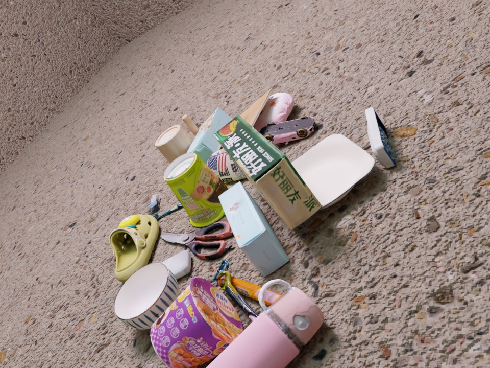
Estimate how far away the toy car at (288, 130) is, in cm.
97.9
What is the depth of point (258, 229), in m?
0.750
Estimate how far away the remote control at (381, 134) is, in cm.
76.7
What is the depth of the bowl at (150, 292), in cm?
79.7
